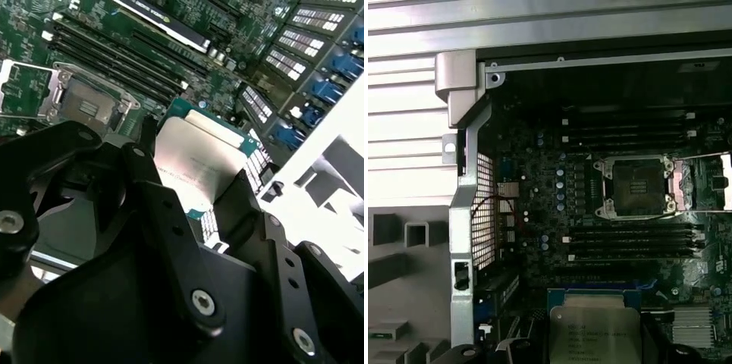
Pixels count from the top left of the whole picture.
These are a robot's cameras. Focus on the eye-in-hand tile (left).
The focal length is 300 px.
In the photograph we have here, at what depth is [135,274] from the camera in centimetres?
7.3

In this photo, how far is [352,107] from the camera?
197mm

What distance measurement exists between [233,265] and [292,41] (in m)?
0.249

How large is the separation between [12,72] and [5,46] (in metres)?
0.026

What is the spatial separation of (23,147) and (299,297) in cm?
9.0

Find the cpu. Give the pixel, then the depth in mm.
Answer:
[201, 155], 145 mm

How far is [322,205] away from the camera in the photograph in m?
0.402

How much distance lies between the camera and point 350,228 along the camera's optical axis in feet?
1.607

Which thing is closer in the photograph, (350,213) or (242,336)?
(242,336)

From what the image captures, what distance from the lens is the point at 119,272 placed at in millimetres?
71

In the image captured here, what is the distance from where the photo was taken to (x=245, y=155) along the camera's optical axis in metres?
0.150

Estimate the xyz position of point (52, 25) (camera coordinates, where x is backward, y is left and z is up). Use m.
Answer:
(-0.275, 0.123, 0.150)

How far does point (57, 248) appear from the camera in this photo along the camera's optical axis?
0.889ft

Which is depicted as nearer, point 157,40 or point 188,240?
point 188,240

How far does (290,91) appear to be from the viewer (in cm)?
24.0

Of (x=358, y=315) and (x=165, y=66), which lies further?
(x=165, y=66)

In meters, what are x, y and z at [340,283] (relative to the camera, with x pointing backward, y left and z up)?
(-0.103, -0.052, -0.034)

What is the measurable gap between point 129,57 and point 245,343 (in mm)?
301
